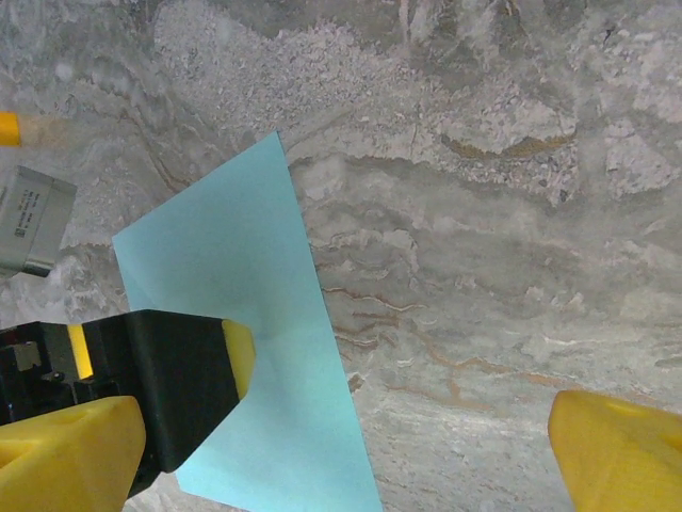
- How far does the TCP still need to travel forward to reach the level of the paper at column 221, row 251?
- Approx. 13.8cm
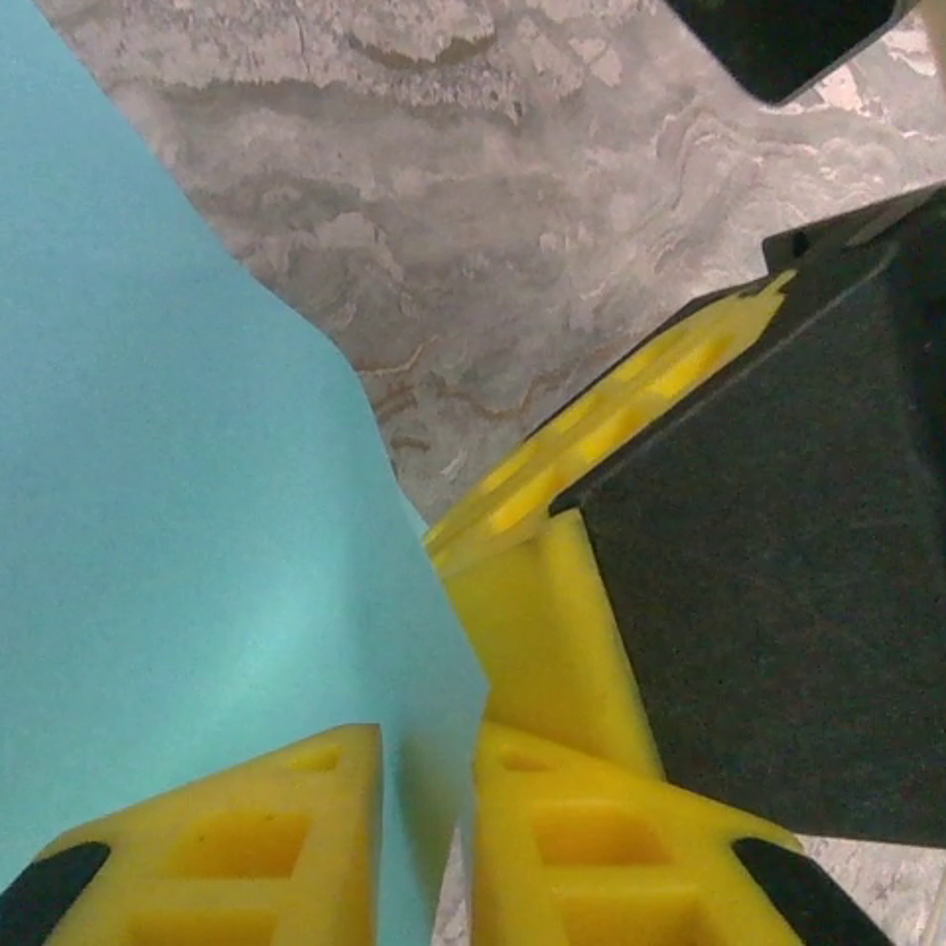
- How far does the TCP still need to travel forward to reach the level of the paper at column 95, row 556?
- Approx. 2.8cm
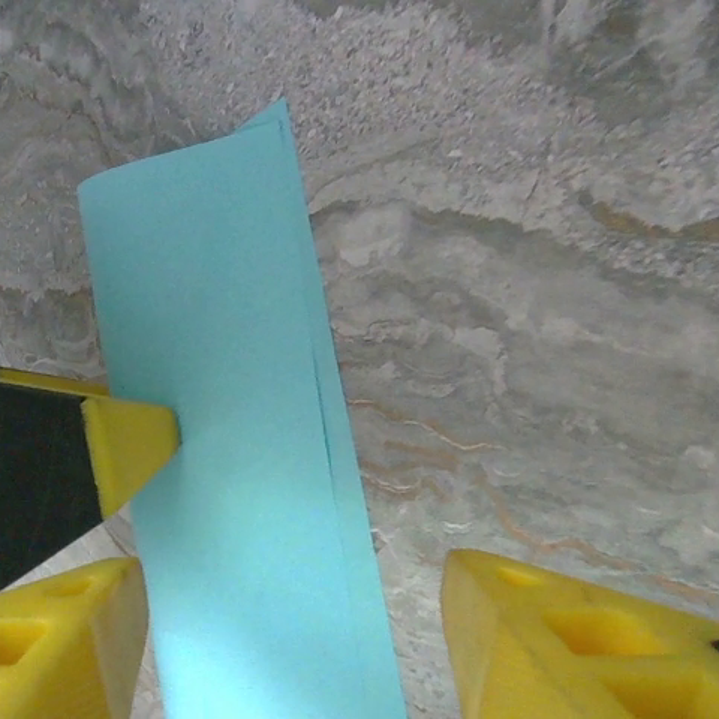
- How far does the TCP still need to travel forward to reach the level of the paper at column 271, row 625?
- Approx. 7.3cm
